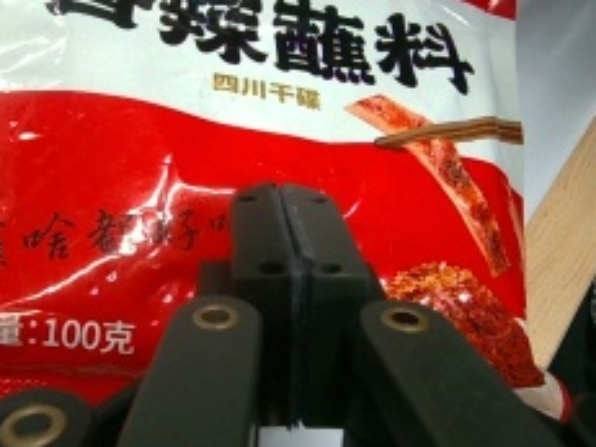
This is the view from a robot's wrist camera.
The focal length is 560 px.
Depth of the packet at x=210, y=107 from the viewer? A rough figure will do. Spell it out.
=> twelve centimetres
When you look at this picture and think about how far things are from the camera, which would you say is nearer, point x=254, y=339 or point x=408, y=187?
=> point x=254, y=339
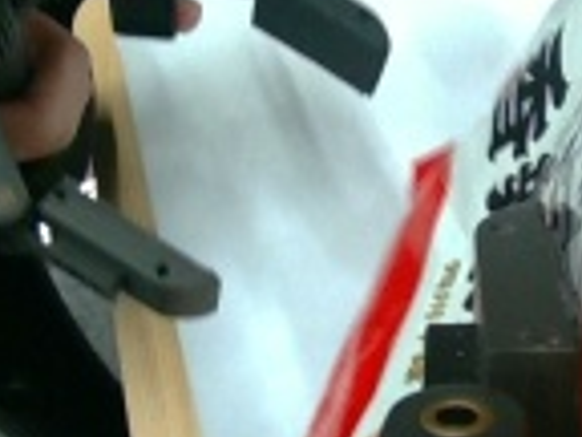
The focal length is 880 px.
Depth of point x=357, y=277 from the viewer? A rough figure will do. Spell it out.
=> twenty-seven centimetres
When you look at this picture and think about how far things are from the camera, which would you say is nearer, point x=216, y=434 or point x=10, y=204?
=> point x=10, y=204
